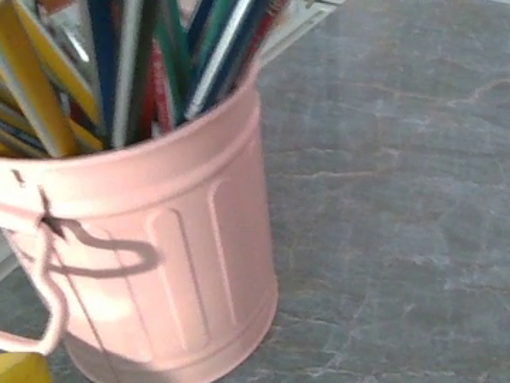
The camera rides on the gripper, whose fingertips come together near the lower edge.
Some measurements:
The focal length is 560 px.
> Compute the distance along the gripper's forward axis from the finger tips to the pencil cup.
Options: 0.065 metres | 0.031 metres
0.065 metres
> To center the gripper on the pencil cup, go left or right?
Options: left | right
left
